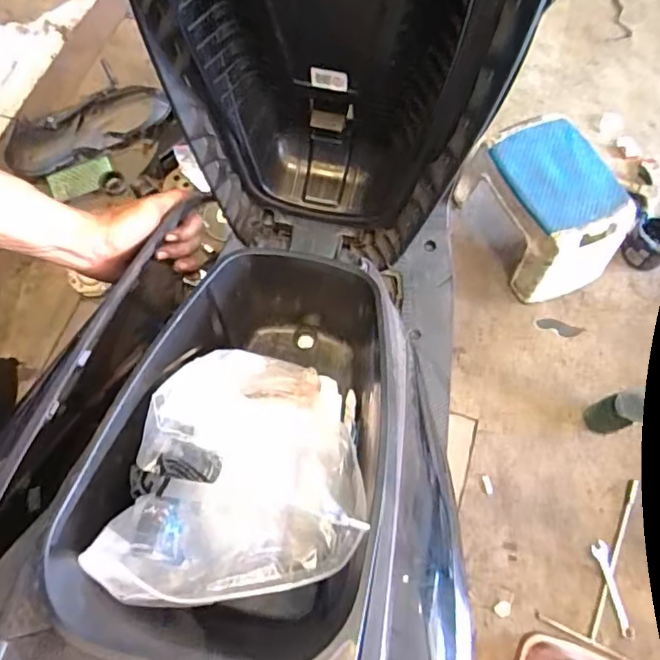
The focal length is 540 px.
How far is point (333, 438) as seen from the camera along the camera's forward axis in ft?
1.48

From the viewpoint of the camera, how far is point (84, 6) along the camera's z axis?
1695mm

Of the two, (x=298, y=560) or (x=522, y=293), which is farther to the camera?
(x=522, y=293)

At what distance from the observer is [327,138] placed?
1.681ft

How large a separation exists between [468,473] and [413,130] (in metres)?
0.81

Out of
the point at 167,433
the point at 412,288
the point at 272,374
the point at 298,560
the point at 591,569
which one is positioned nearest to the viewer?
the point at 298,560

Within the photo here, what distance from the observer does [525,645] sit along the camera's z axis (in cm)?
97.3

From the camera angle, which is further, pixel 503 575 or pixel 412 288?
pixel 503 575

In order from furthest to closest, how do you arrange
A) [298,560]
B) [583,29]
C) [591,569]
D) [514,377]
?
[583,29], [514,377], [591,569], [298,560]

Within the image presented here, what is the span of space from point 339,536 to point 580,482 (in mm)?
880

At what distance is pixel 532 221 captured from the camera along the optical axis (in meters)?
1.09

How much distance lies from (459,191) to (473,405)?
1.681 feet

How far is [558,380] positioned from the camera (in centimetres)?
116.0

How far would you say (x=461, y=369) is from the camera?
116.8 centimetres

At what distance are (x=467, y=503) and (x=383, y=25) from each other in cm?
90.8

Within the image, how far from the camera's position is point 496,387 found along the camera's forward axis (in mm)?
1154

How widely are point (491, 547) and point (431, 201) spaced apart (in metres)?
0.80

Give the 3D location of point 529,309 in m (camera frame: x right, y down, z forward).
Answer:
(0.455, -0.046, 1.221)

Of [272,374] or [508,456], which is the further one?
[508,456]

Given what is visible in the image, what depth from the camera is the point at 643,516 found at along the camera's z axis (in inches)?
41.52

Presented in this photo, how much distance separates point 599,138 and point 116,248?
53.70 inches

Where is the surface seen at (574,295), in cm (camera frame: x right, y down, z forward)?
(55.9, -7.9, 122.6)

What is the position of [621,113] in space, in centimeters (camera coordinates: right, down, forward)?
(78.1, -58.0, 143.9)
